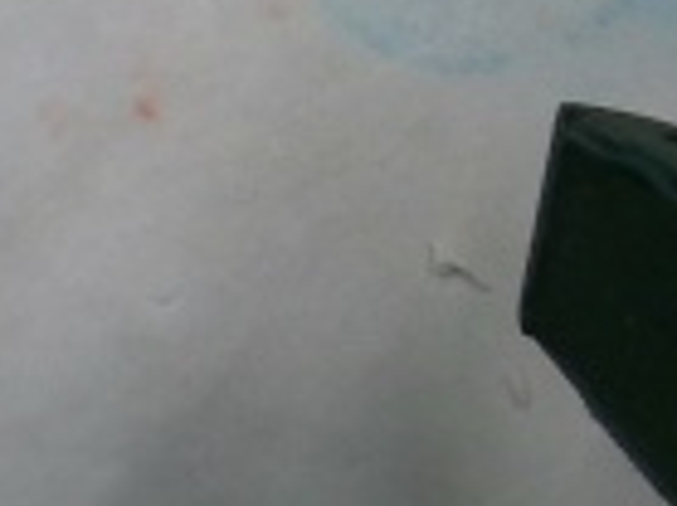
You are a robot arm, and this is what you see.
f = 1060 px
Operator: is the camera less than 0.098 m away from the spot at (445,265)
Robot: Nope
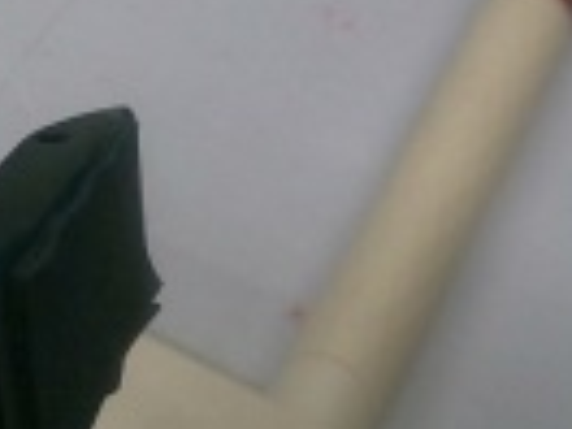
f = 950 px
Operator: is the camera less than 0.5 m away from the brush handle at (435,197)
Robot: Yep
